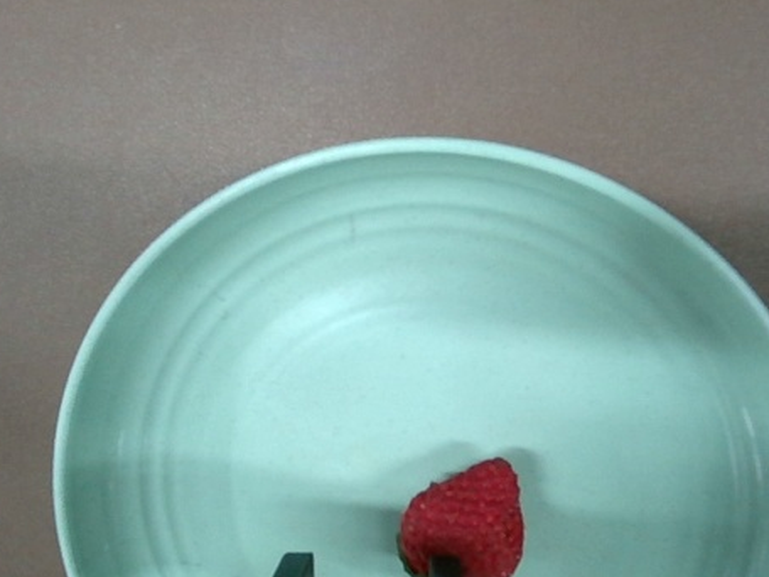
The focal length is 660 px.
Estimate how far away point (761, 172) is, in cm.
16.0
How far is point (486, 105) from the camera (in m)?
0.165
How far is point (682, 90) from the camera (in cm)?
15.9
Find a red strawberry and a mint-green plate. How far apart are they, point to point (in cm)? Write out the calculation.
Red strawberry: at (467, 515), depth ≈ 16.3 cm
Mint-green plate: at (378, 316), depth ≈ 17.6 cm
Offset in the image plane ≈ 5.6 cm
Depth offset = 17.6 - 16.3 = 1.3 cm
Straight-line distance = √(offset in the image plane² + depth offset²) = √(5.6² + 1.3²) = 5.7 cm
